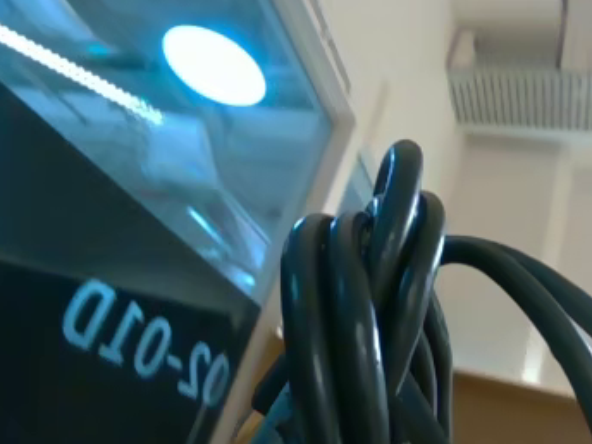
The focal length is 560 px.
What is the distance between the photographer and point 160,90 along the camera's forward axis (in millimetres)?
838

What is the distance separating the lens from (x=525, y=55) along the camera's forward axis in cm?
201.3

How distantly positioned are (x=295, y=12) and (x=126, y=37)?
37.0cm

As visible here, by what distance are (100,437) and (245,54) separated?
2.140 ft

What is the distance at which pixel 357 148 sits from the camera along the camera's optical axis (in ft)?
4.334

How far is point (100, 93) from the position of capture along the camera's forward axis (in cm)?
74.8

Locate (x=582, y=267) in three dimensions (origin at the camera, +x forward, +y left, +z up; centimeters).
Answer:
(207.3, -111.9, -18.0)

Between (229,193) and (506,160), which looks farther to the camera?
(506,160)

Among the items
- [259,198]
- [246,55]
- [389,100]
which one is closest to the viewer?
[246,55]

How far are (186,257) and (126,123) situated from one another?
250 millimetres

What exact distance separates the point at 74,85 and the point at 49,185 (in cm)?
12.6

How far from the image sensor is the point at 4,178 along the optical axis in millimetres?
654

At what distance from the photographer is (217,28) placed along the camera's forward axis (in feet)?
3.046

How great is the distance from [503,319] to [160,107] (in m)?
1.658

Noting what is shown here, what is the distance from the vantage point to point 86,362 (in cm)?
79.4

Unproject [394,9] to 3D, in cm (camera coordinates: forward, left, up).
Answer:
(149.0, -27.2, 58.4)

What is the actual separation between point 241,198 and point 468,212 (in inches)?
57.87

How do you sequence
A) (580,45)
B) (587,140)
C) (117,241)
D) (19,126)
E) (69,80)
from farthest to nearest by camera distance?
(587,140) > (580,45) > (117,241) > (69,80) > (19,126)

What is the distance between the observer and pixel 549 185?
7.153ft

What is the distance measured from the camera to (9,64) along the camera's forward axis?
638 millimetres

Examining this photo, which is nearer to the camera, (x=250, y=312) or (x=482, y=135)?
(x=250, y=312)

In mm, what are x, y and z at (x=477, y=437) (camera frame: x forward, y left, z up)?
(870, -288, -342)

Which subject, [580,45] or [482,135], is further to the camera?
[482,135]
